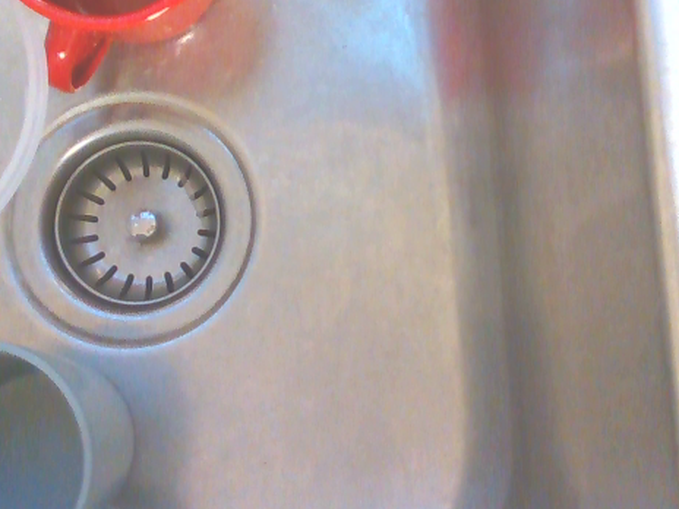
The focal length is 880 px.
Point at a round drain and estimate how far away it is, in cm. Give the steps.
Position in the image: (138, 211)
Edge pixels: (56, 230), (221, 218)
Span in pixels = √((221 - 56)² + (230 - 218)²) = 165 px
Real span ≈ 7.4 cm
Distance = focal length × real span / span in pixels = 880 × 7.4 / 165 = 39.5 cm
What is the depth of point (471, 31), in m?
0.39
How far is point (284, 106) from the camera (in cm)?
40.4
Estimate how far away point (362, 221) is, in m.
0.40
